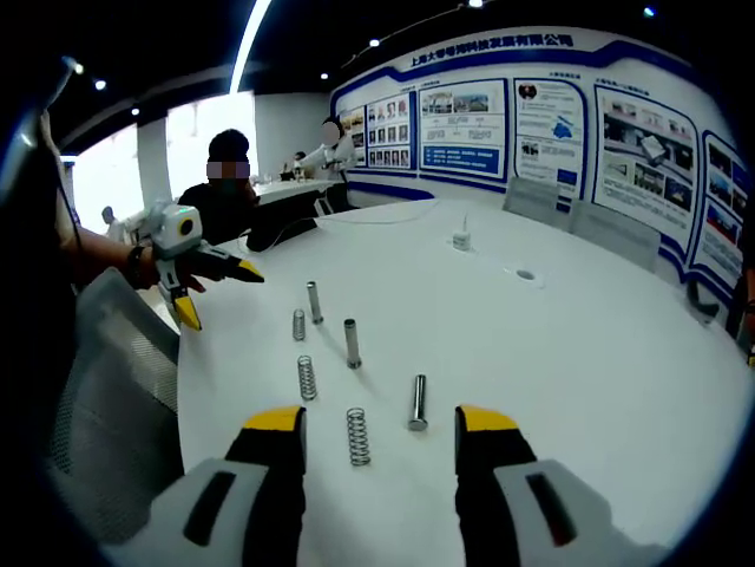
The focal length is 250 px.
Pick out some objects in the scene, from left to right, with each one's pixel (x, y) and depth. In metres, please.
metal spring: [299, 317], 0.329 m
metal spring: [306, 371], 0.249 m
metal pin: [317, 318], 0.326 m
metal pin: [353, 358], 0.254 m
metal spring: [356, 427], 0.197 m
metal pin: [418, 422], 0.185 m
small white bottle: [460, 240], 0.528 m
gray mesh chair: [533, 200], 1.576 m

